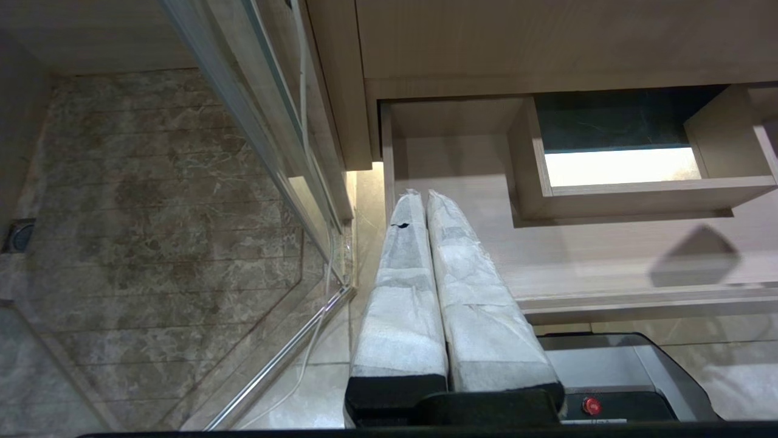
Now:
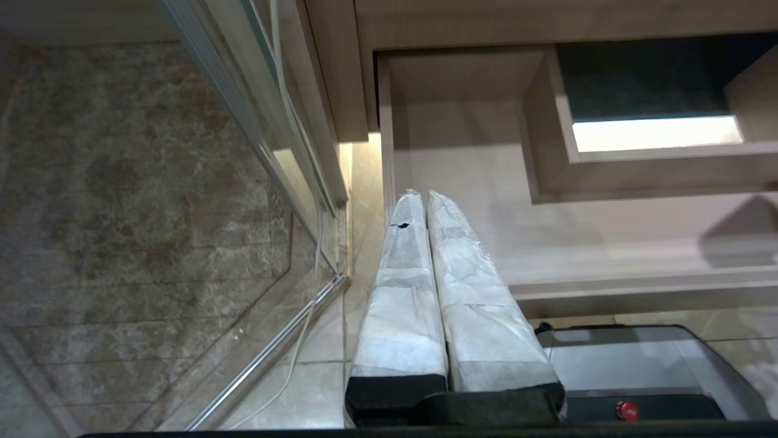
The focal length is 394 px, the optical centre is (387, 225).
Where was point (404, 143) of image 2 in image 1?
[404, 174]
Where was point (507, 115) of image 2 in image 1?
[494, 147]
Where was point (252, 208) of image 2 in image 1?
[266, 225]
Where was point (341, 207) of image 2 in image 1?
[347, 224]
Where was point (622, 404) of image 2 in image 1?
[587, 399]
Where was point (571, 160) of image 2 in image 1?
[544, 194]
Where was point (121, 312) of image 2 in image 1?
[151, 319]
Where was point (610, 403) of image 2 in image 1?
[578, 399]
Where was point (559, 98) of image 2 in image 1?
[535, 140]
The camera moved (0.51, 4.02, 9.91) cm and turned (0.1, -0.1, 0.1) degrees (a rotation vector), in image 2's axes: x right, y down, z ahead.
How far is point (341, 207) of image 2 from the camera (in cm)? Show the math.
Match in image 1: (347, 224)
Lens distortion: small
Corrected for the turn = (347, 224) rotated by (-0.1, 0.1, -0.1) degrees = (348, 225)
Parallax in y = 225 - 207 = 18 px
Pixels from centre = 225 - 225 = 0 px
Depth = (focal length * move down - pixels from centre * move ahead) / parallax = (394 * 4.02 - 0 * 9.91) / 18 = (1583.88 - 0) / 18 = 1583.88 / 18 = 88.0 cm
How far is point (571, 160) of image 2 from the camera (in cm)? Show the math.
Match in image 1: (544, 194)
Lens distortion: small
Corrected for the turn = (544, 194) rotated by (-0.1, 0.1, -0.1) degrees = (545, 194)
Parallax in y = 194 - 160 = 34 px
Pixels from centre = 194 - 225 = -31 px
Depth = (focal length * move down - pixels from centre * move ahead) / parallax = (394 * 4.02 - (-31) * 9.91) / 34 = (1583.88 - (-307.21)) / 34 = 1891.09 / 34 = 55.6 cm
